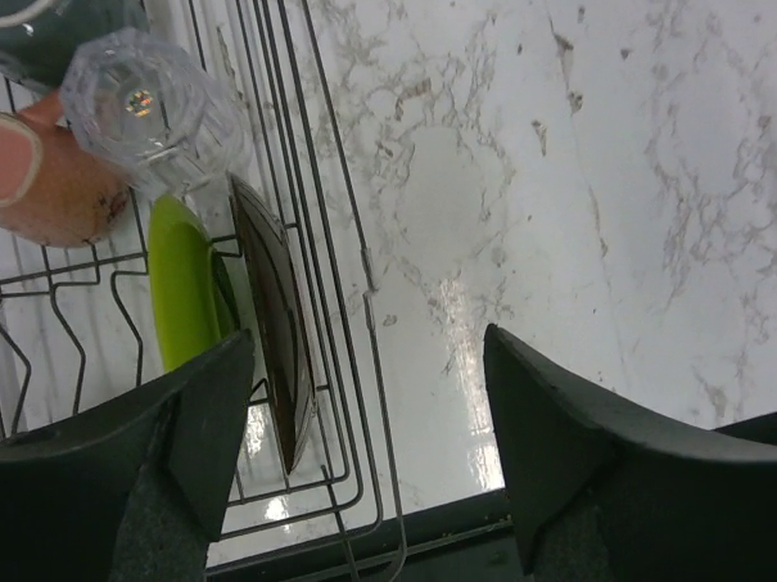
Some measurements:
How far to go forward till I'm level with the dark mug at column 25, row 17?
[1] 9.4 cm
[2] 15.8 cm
[2] 15.8 cm

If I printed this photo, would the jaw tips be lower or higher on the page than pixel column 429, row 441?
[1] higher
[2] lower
[1] higher

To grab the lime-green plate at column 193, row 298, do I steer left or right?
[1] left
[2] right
[1] left

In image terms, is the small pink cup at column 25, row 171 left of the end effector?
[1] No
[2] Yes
[2] Yes

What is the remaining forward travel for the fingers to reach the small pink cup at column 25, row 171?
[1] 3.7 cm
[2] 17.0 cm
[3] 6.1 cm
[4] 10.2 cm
[4] 10.2 cm

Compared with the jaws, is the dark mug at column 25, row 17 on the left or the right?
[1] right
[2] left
[2] left

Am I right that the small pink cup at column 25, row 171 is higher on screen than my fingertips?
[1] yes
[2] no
[1] yes

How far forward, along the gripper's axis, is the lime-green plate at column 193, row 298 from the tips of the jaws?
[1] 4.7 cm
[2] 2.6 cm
[1] 4.7 cm

